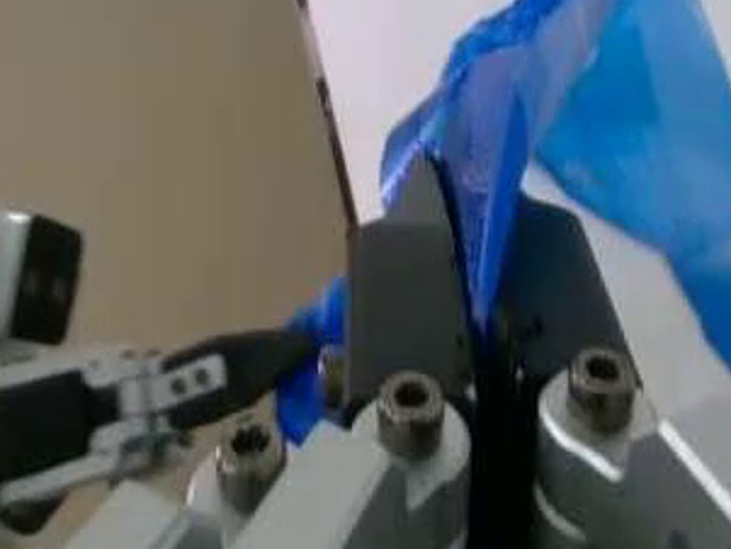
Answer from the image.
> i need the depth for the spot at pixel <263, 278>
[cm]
Somewhere near 235.9 centimetres.
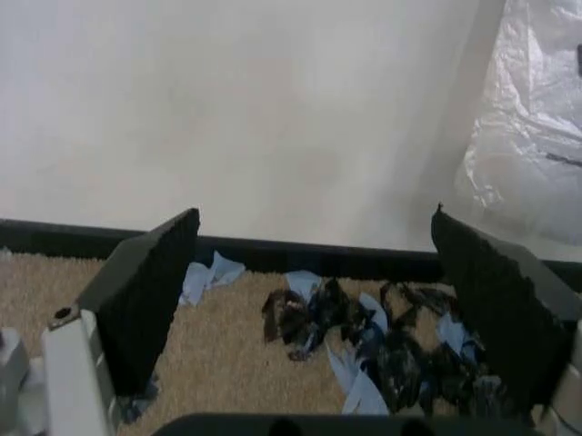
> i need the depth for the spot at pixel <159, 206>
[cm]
Somewhere near 39.2 centimetres.
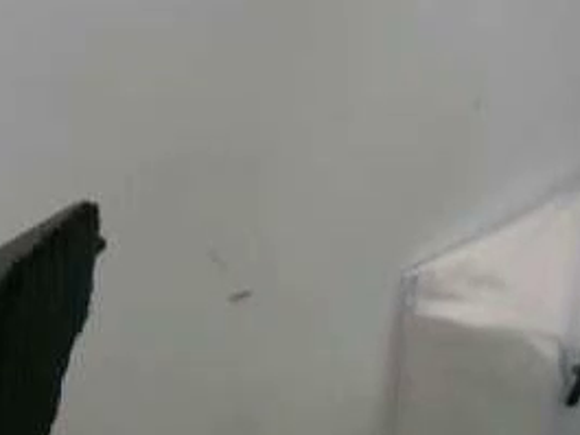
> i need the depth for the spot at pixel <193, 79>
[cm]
Somewhere near 35.7 centimetres.
